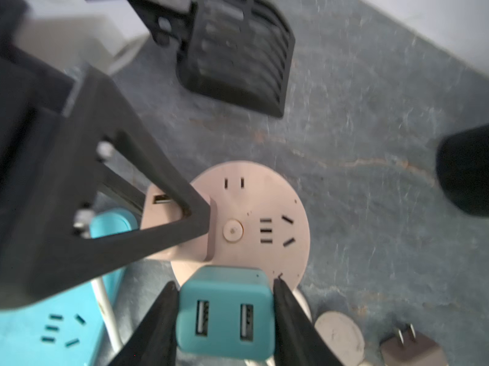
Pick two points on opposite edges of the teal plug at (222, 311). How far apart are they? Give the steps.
Actual span ≈ 3.6 cm
Edges: (179, 308), (274, 316)
Span in the image = sqrt((274 - 179)^2 + (316 - 308)^2) = 95 px
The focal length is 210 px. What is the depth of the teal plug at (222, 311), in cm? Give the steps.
Depth = focal length * actual span / span in the image = 210 * 3.6 / 95 = 8.0 cm
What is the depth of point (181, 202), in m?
0.102
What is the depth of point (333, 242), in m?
0.202
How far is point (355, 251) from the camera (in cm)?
20.3
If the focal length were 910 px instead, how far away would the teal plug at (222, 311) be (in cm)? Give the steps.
Depth = focal length * actual span / span in the image = 910 * 3.6 / 95 = 34.5 cm
